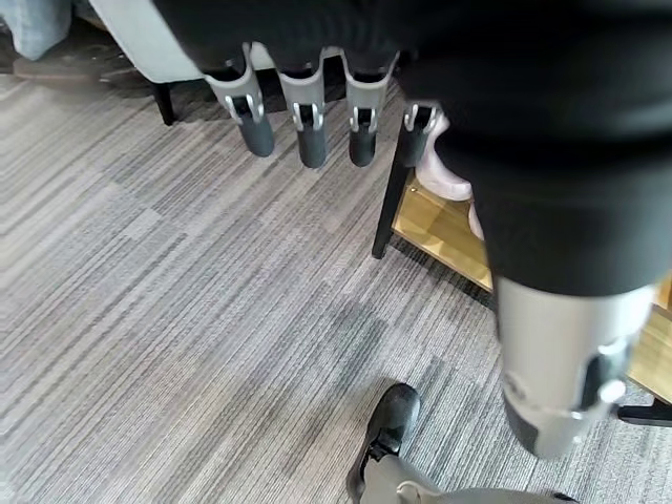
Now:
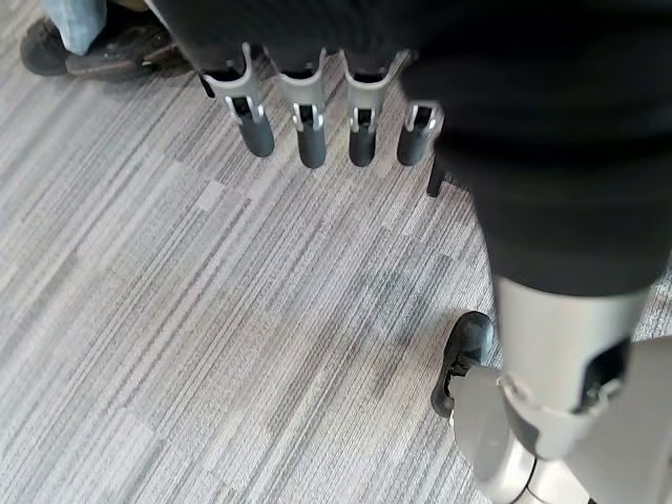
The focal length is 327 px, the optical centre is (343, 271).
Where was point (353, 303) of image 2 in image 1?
[278, 362]
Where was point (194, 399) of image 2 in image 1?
[72, 458]
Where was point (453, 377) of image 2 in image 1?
[370, 459]
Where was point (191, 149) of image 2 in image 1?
[133, 173]
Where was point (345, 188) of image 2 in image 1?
[292, 237]
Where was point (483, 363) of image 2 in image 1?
[405, 443]
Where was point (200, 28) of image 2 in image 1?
on the gripper
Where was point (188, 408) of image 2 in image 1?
[62, 468]
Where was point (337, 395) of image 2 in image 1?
[242, 468]
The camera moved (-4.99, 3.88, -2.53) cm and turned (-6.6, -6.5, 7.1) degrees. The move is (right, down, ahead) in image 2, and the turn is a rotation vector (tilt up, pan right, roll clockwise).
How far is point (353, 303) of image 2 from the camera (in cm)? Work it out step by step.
In image 1: (278, 362)
Lens distortion: small
Without the rotation = (278, 362) rotated by (6.6, 6.5, -7.1) degrees = (326, 326)
Disparity in x = 326 - 353 = -27 px
Pixels from centre = 326 - 343 = -17 px
Depth = (focal length * move right - pixels from centre * move ahead) / disparity = (327 * (-4.99) - (-17) * (-2.53)) / (-27) = (-1631.73 - 43.01) / (-27) = -1674.74 / (-27) = 62.0 cm
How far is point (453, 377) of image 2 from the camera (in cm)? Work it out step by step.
In image 1: (370, 459)
Lens distortion: small
Without the rotation = (370, 459) rotated by (6.6, 6.5, -7.1) degrees = (425, 408)
Disparity in y = 408 - 377 = 31 px
Pixels from centre = 408 - 271 = 137 px
Depth = (focal length * move down - pixels from centre * move ahead) / disparity = (327 * 3.88 - 137 * (-2.53)) / 31 = (1268.76 - (-346.61)) / 31 = 1615.37 / 31 = 52.1 cm
